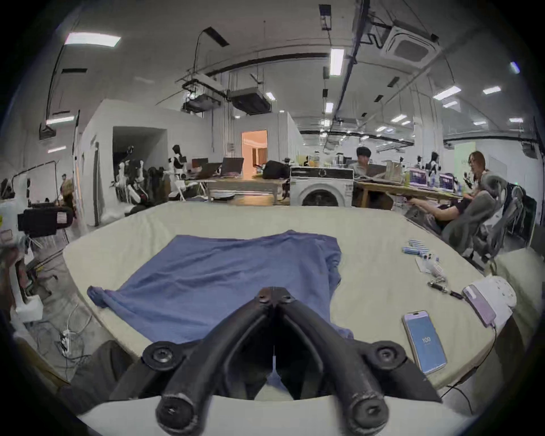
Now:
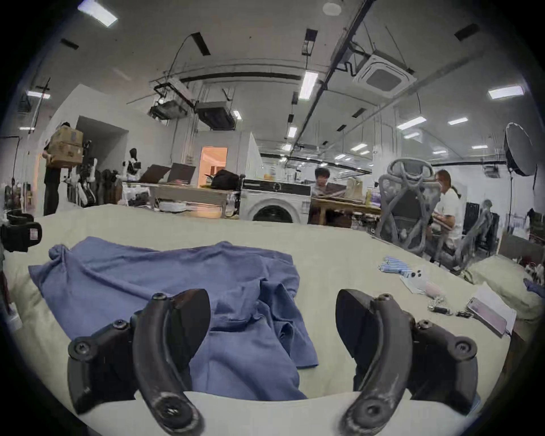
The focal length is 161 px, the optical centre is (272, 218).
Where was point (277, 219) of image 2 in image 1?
[323, 201]
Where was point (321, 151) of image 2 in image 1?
[361, 124]
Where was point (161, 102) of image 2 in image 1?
[192, 97]
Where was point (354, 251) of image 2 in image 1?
[387, 234]
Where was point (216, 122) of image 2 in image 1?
[252, 107]
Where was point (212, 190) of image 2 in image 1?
[264, 181]
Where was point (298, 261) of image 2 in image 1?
[341, 242]
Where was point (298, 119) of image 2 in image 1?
[332, 95]
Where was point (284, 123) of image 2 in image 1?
[319, 99]
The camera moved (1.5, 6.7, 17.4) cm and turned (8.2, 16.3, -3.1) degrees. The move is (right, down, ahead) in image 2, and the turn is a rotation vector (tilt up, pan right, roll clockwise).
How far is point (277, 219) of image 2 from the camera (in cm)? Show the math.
In image 1: (323, 201)
Lens distortion: small
With the camera's turn undone = (323, 201) rotated by (-8.2, -16.3, 3.1) degrees = (276, 226)
Parallax in y = 226 - 219 = 7 px, too small to triangulate
Estimated depth ≈ 137.2 cm
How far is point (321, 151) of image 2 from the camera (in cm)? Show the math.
In image 1: (361, 124)
Lens distortion: too large to triangulate
Estimated depth ≈ 858.6 cm
